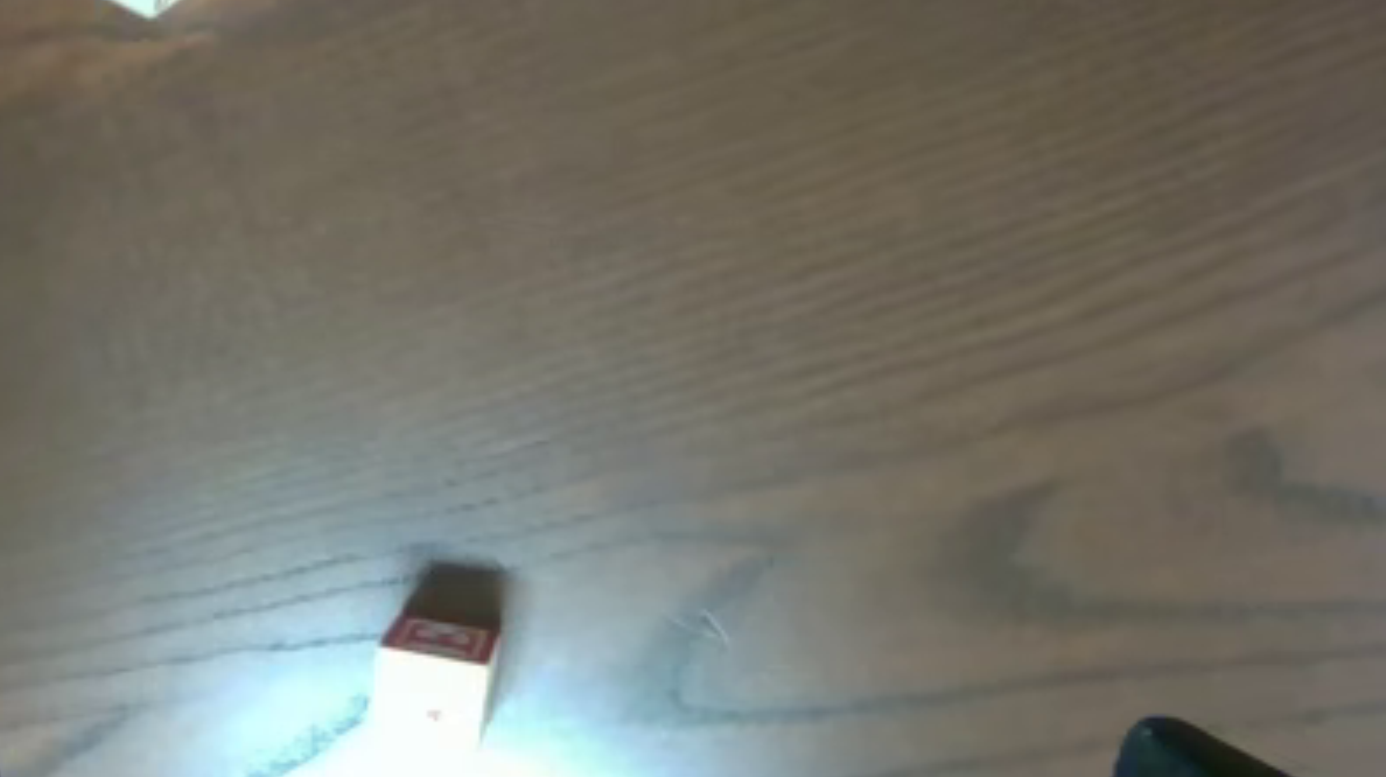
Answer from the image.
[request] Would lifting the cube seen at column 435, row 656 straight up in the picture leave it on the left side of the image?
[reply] yes
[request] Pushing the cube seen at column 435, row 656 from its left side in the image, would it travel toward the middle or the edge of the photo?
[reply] the middle
